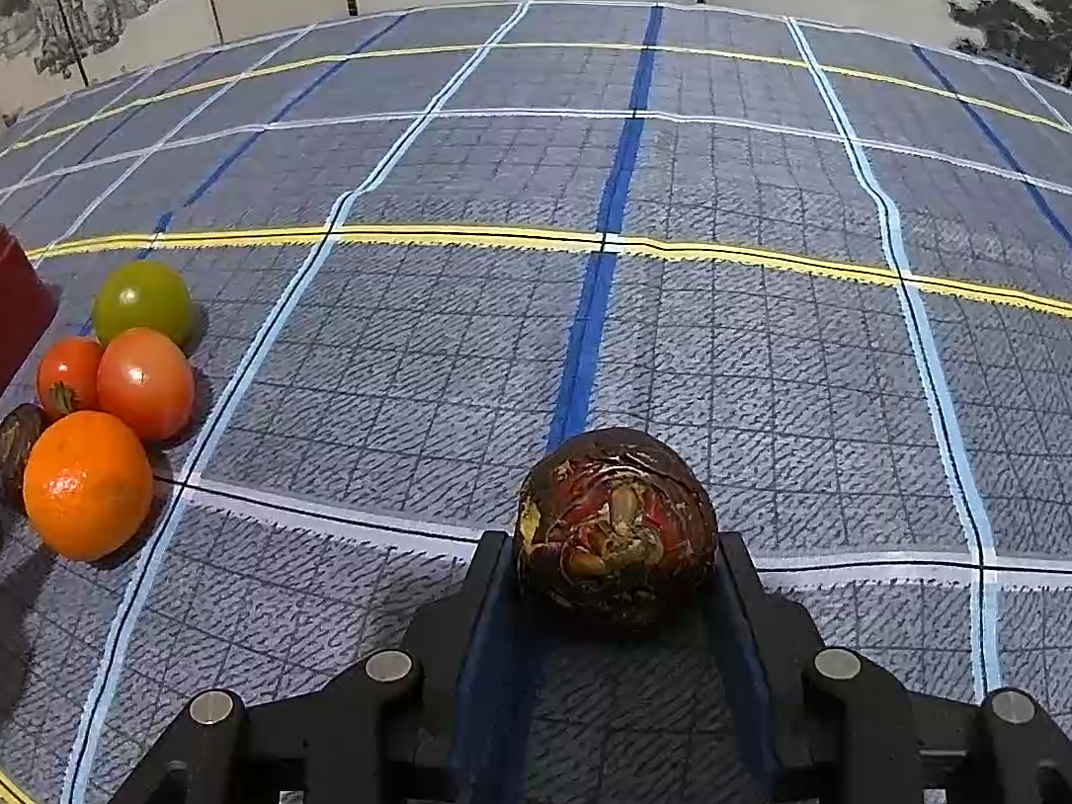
Q1. With a horizontal ruler's zero at the left edge of the photo, which has the smaller reading, the green tomato near (144, 292) or the dark wrinkled fruit near (616, 524)?
1. the green tomato 2. the dark wrinkled fruit
A1. 1.

Q2. After rotating the image 180 degrees, would the dark wrinkled fruit near (616, 524) be shown lower than the green tomato near (144, 292)?
1. no 2. yes
A2. 1.

Q3. If you nudge a selection box from the dark wrinkled fruit near (616, 524) to the green tomato near (144, 292) on this image using arrow keys, do you press left or right?
1. right 2. left
A3. 2.

Q4. Dragging both straight at the camera, does the dark wrinkled fruit near (616, 524) reach it before the green tomato near (144, 292)?
1. yes 2. no
A4. 1.

